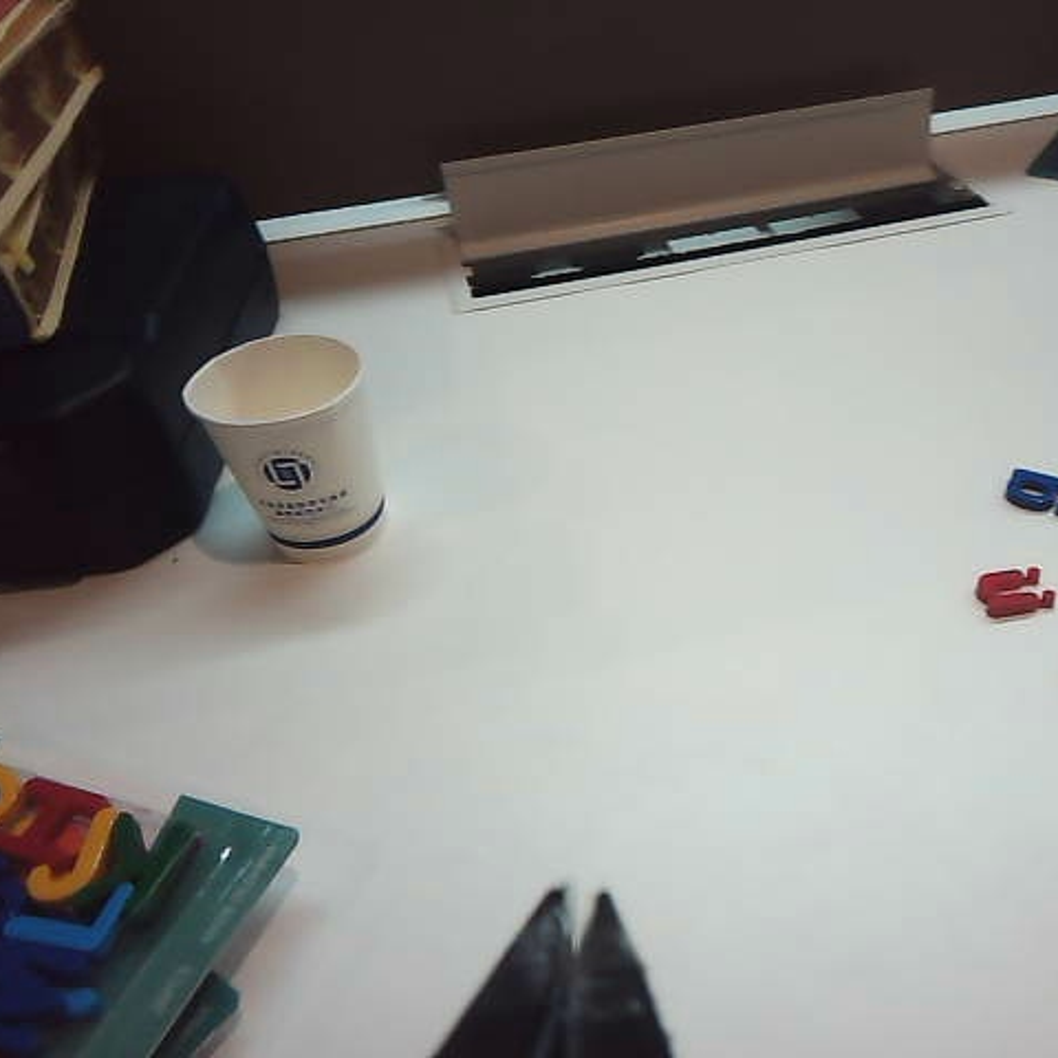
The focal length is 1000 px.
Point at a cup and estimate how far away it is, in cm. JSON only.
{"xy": [285, 373], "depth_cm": 45.6}
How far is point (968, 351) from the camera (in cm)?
57.5
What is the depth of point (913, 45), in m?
0.77
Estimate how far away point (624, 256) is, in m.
0.69
